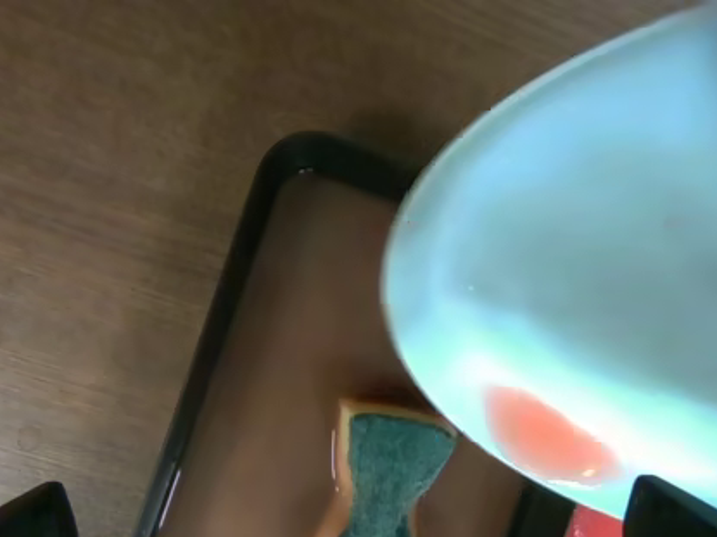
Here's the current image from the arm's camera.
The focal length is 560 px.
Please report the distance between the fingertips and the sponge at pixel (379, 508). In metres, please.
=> about 0.173m
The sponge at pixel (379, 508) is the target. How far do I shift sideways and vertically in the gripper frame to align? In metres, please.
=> 0.011m to the right; 0.123m down
